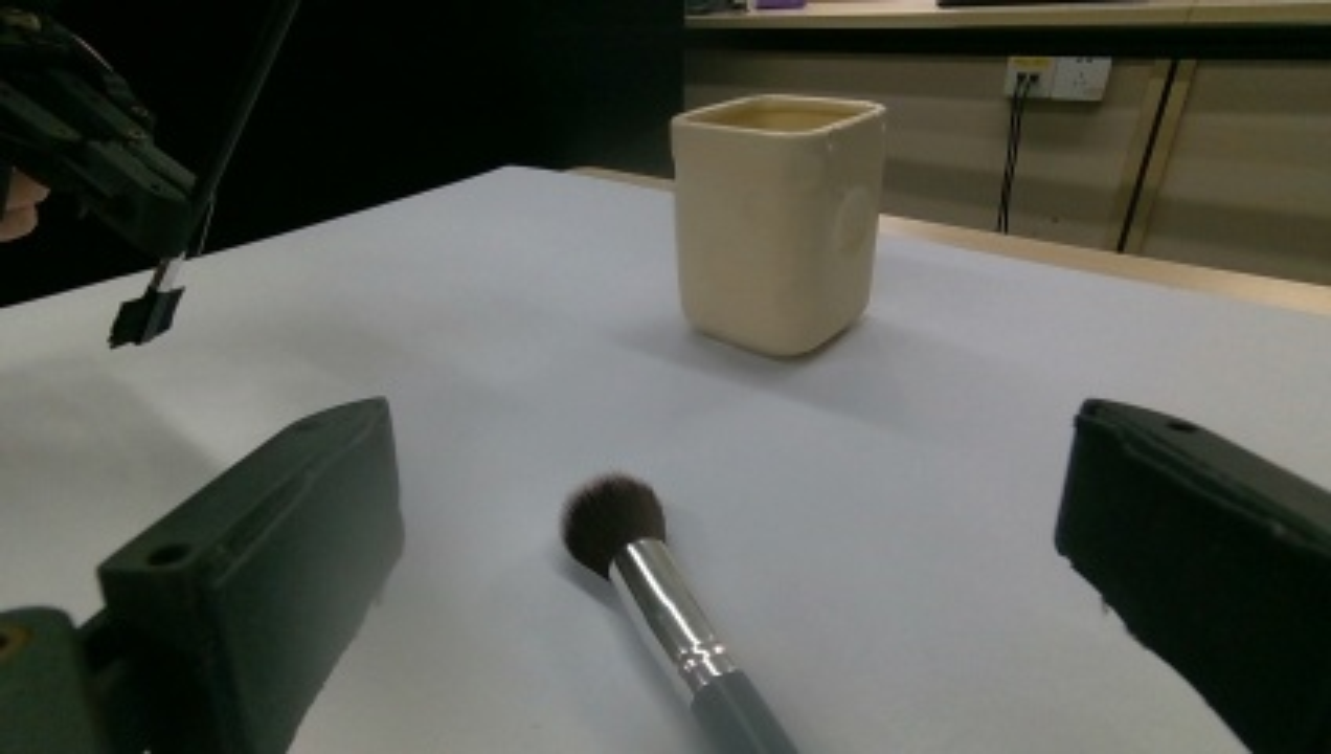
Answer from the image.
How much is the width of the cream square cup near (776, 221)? About 96 millimetres.
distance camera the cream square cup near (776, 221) About 293 millimetres.
